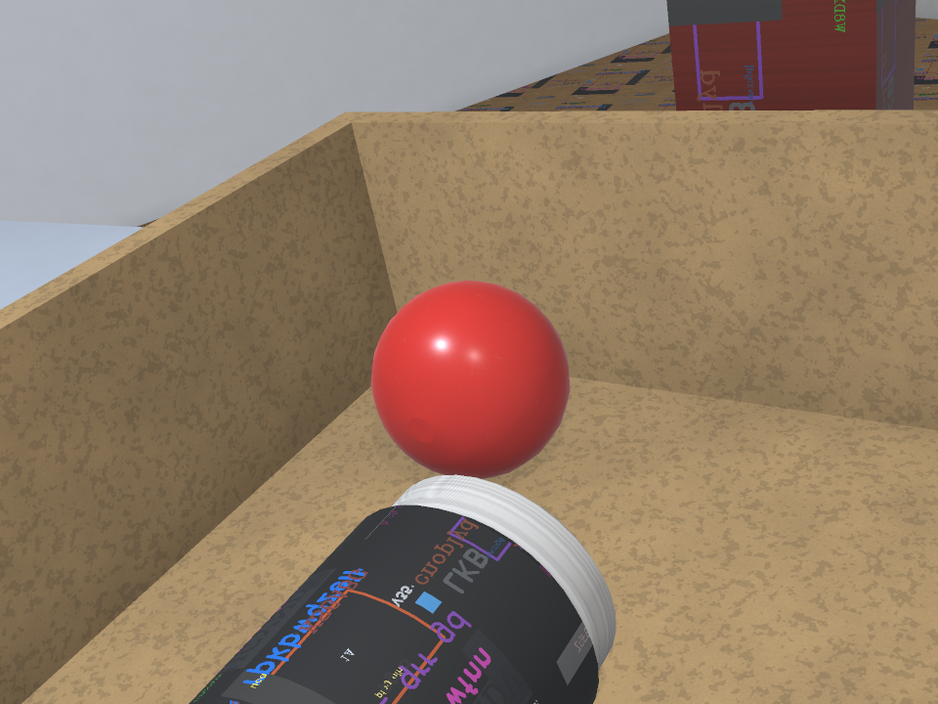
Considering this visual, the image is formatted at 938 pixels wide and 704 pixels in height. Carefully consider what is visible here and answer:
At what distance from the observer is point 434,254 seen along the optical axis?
0.47 m

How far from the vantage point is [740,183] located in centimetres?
38.0

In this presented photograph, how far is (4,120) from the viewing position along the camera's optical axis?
8.765 ft

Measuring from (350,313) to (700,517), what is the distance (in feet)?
0.61

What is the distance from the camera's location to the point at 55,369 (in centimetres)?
34.7

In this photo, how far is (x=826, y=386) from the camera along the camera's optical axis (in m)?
0.40

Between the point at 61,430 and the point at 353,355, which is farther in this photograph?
the point at 353,355

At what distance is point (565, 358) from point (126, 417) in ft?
0.53

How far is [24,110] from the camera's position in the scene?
2.69 metres

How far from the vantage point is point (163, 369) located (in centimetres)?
38.6

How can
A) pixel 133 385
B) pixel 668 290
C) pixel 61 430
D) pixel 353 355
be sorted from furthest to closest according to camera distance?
pixel 353 355 → pixel 668 290 → pixel 133 385 → pixel 61 430

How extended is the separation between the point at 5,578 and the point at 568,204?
0.24m

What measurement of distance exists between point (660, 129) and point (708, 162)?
2.1 cm

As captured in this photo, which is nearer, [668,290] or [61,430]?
[61,430]

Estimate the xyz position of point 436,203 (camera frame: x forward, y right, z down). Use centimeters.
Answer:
(45.8, -1.4, -6.4)

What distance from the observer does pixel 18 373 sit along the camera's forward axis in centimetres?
33.6

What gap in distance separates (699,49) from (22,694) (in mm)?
326

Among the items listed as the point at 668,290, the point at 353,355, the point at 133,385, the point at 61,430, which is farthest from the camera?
the point at 353,355

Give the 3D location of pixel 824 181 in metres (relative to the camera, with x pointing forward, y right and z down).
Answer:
(0.363, 0.122, -0.059)

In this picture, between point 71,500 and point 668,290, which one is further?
point 668,290

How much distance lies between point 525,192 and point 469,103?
3032 mm

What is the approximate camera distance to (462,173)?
0.44 m

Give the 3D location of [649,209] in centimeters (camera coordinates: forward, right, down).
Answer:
(40.4, 6.9, -5.4)
